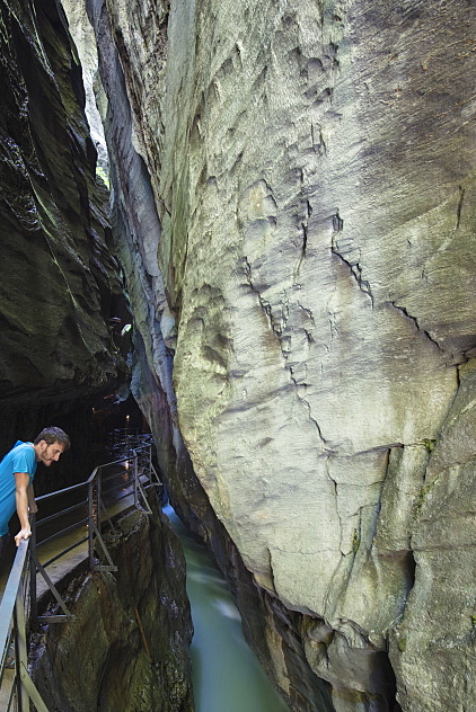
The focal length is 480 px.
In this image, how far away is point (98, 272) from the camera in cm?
1446

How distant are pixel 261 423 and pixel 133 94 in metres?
6.15

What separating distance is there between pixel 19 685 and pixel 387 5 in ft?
13.8

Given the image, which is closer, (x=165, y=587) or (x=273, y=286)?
(x=273, y=286)

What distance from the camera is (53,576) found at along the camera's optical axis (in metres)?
4.46

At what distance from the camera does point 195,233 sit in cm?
456

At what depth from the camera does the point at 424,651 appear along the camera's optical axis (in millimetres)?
2815

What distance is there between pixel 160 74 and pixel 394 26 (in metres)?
3.87

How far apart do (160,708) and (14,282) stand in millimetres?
6854

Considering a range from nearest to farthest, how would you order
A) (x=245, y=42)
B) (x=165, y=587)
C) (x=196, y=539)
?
1. (x=245, y=42)
2. (x=165, y=587)
3. (x=196, y=539)

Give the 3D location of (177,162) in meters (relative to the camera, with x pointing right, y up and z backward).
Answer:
(-0.71, 2.08, -5.67)

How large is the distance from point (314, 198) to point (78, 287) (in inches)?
352

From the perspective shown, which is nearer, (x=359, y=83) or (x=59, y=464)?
(x=359, y=83)

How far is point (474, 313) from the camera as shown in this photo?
3.16 metres

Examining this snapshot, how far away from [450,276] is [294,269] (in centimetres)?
103

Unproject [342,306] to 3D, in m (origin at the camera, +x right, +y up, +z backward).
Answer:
(0.71, 0.31, -3.56)

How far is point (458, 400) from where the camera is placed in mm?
3214

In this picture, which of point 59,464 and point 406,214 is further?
point 59,464

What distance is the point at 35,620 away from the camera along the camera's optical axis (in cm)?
334

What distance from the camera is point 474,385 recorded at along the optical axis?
10.4 feet

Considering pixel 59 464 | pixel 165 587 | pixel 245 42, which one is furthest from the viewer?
pixel 59 464

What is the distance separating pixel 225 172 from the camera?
13.7 ft

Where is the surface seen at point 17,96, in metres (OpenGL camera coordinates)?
(-4.00, 4.57, -9.01)
